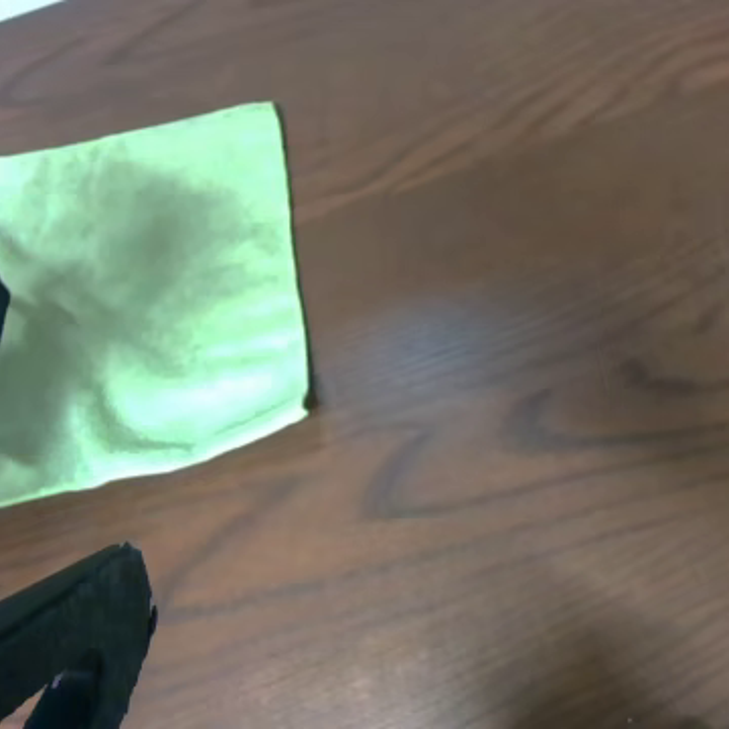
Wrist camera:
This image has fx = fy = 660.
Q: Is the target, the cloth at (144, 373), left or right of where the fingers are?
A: From what I can see, left.
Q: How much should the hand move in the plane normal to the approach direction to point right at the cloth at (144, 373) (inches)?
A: The gripper should go 8.2 in left and 4.5 in down.
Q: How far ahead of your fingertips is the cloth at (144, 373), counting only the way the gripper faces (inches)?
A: Still 12.3 in.
